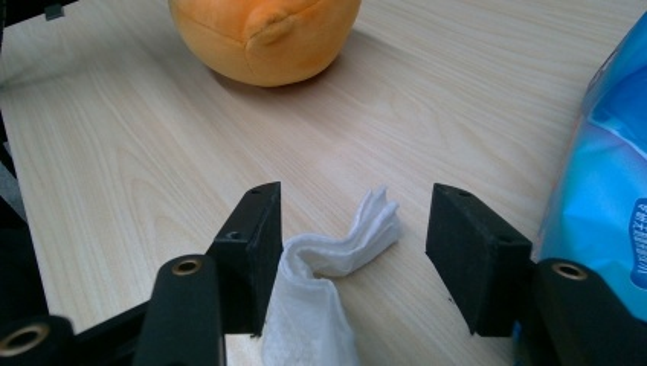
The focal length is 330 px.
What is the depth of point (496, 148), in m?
0.205
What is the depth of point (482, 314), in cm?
7.3
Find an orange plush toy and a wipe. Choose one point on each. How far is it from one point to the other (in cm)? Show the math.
Orange plush toy: at (267, 41), depth ~ 21.0 cm
Wipe: at (309, 337), depth ~ 14.1 cm
Difference across the image ~ 15.8 cm
Depth difference = 21.0 - 14.1 = 6.9 cm
Distance = sqrt(difference across the image**2 + depth difference**2) = sqrt(15.8**2 + 6.9**2) = 17.2 cm
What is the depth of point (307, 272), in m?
0.140
